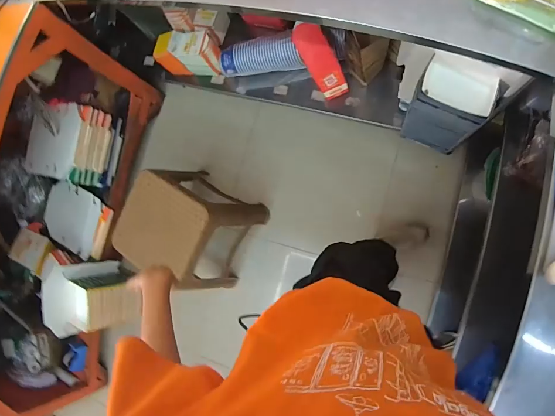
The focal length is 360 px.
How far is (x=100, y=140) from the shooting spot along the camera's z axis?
132.5 cm

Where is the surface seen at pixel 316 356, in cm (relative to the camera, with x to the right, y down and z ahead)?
(2.5, 11.7, 26.4)

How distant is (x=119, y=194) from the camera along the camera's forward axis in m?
1.475

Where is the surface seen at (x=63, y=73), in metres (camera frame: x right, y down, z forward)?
(-0.861, -0.462, 1.142)

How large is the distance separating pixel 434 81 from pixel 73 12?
102.3 centimetres

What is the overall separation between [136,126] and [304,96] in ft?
2.460

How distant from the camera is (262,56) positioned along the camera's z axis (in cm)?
128.2

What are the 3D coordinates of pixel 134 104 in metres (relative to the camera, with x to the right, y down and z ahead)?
(-0.644, -0.421, 1.447)

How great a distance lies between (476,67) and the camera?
717 mm

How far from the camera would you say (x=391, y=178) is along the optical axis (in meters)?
1.357

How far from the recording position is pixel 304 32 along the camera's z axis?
107.2 cm

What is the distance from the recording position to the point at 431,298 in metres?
1.209

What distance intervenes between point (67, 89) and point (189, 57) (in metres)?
0.530

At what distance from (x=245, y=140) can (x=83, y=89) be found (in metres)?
0.745

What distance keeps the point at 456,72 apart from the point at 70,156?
1333 mm

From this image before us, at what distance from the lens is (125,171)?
4.894 ft

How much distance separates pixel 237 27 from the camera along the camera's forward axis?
4.733 feet
